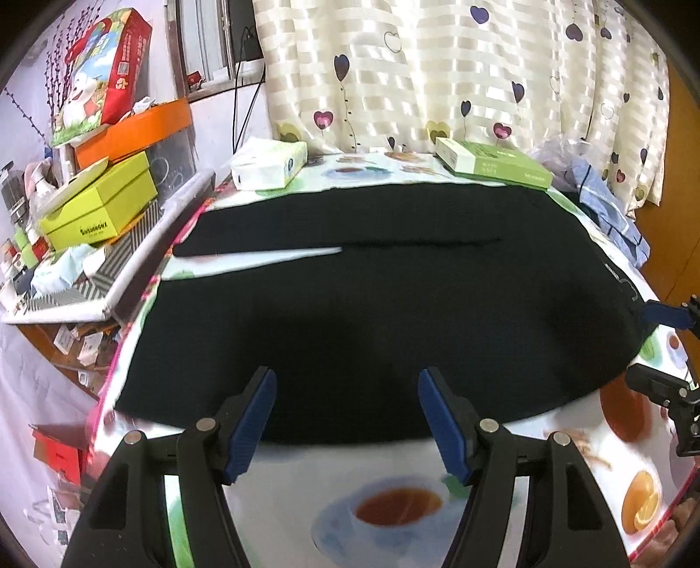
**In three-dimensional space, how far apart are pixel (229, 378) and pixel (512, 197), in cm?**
I'd say 46 centimetres.

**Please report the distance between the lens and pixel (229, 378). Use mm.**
The camera is 179 millimetres from pixel (229, 378).

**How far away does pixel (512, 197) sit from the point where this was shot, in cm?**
It's roughly 36 centimetres from the lens.

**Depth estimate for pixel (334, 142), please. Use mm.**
I'd say 532 millimetres.

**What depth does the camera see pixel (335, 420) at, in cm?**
I'd estimate 16 centimetres.

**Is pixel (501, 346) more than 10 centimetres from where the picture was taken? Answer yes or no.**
yes

